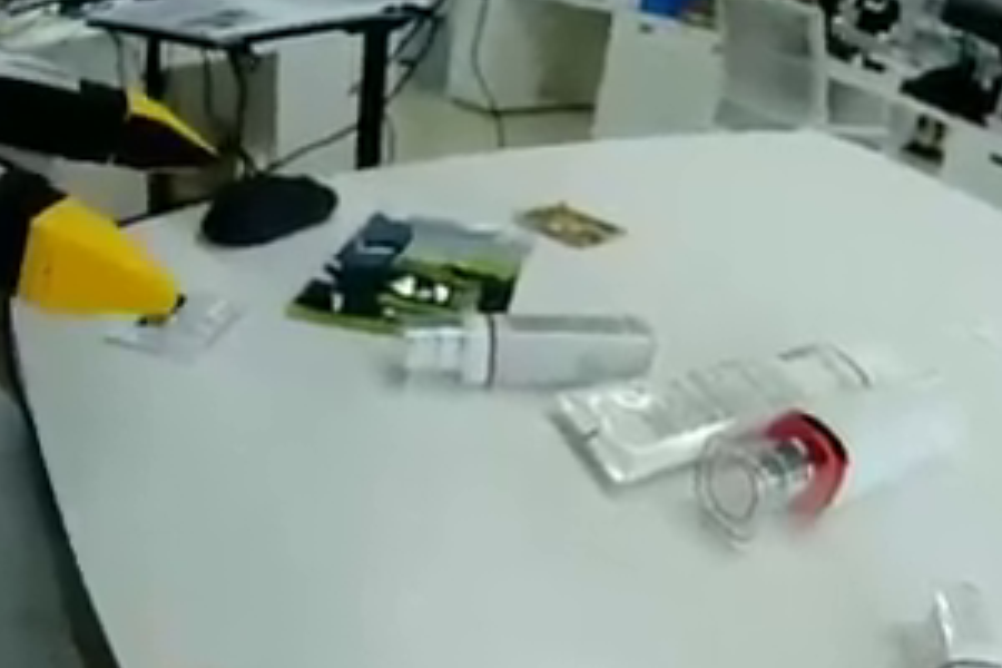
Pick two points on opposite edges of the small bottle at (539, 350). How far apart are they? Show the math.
True size: about 12.2 cm
Edge pixels: (402, 350), (652, 350)
Size in the image = 652 - 402 = 250 px
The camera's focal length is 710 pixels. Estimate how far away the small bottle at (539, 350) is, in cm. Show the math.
Distance = focal length * true size / size in the image = 710 * 12.2 / 250 = 34.6 cm
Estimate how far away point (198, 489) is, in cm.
24.8
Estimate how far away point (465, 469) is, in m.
0.284
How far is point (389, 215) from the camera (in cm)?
48.7
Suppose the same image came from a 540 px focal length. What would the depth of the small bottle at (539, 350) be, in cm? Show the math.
Distance = focal length * true size / size in the image = 540 * 12.2 / 250 = 26.4 cm
